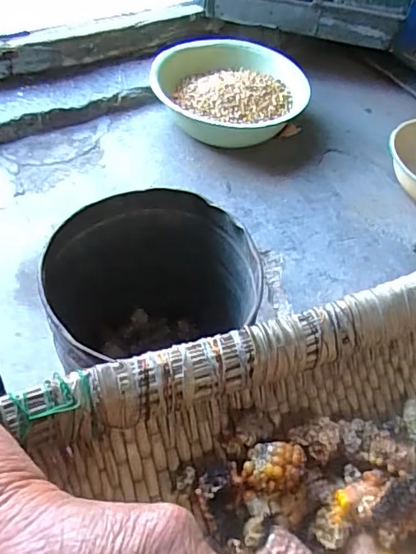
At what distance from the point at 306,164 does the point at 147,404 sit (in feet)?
2.902

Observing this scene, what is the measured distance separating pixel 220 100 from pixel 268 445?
35.53 inches

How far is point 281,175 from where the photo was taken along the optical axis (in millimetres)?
1096

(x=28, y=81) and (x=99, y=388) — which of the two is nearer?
(x=99, y=388)

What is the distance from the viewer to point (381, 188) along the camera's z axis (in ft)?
3.637

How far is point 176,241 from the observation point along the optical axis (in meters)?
0.694

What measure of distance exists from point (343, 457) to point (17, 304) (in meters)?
0.616

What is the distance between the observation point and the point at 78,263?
63.4 centimetres

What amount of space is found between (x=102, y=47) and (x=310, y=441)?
1.084 metres

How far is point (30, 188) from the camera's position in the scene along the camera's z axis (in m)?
1.016

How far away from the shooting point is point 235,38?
123.7cm

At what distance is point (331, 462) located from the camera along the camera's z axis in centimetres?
38.2

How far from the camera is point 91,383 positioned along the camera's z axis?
0.326 meters

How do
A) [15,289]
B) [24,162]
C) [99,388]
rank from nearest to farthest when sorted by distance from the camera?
[99,388] → [15,289] → [24,162]

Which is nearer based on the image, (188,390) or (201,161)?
(188,390)

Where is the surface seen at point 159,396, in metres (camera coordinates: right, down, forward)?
(-0.031, 0.076, 0.344)

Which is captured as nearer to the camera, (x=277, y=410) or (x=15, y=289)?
(x=277, y=410)

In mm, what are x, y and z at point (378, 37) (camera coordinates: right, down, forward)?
(416, -584, 1208)

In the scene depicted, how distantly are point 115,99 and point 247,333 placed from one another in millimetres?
893

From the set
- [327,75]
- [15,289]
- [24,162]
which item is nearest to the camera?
[15,289]

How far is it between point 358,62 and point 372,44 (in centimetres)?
7.8

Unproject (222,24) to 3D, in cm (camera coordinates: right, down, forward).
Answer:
(3.7, -63.4, 125.1)

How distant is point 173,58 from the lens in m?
1.189
